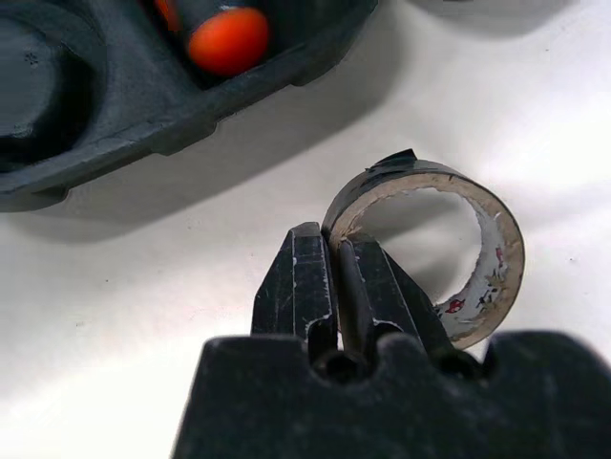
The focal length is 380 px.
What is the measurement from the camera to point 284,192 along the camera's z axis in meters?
0.112

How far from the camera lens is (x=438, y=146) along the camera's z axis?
117 millimetres

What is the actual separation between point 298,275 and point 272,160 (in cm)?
4.6

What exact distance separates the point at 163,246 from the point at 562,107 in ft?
0.442

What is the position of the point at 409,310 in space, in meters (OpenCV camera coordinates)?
(0.019, 0.015, 0.067)

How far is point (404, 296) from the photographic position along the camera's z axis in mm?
71

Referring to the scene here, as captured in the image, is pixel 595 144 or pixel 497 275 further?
pixel 595 144

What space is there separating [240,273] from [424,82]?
0.270 ft

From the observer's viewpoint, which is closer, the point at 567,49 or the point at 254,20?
the point at 254,20

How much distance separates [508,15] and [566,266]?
0.083 m

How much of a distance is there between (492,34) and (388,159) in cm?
5.8

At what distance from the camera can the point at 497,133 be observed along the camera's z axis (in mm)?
120

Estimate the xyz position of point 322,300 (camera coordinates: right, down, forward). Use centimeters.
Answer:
(0.4, 1.3, 6.8)

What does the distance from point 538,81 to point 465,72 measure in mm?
25

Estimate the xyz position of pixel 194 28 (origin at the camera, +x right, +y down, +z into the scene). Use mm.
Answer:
(-28, -52, 98)

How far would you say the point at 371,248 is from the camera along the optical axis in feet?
0.310

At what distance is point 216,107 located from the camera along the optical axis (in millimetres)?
91

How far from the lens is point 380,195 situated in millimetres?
96

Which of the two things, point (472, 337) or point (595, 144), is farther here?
point (595, 144)

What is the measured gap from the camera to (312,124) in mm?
114

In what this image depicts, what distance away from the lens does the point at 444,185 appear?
0.310 feet
